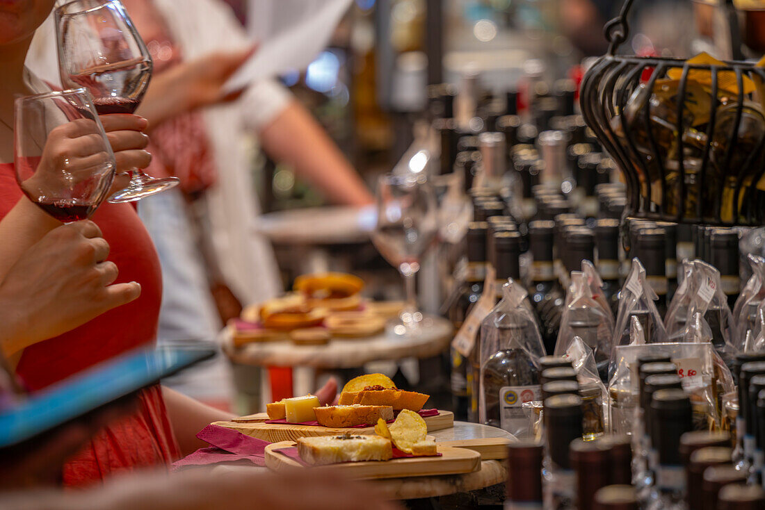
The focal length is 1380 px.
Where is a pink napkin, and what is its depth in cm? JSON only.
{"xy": [364, 426], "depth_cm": 128.5}
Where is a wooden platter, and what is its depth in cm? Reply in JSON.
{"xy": [318, 431], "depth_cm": 127.8}
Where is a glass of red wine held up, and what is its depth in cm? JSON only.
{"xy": [62, 153], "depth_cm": 126.7}
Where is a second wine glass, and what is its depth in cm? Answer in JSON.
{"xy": [405, 233], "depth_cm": 215.5}
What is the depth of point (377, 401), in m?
1.301
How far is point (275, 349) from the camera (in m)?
2.032
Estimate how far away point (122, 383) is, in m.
1.095
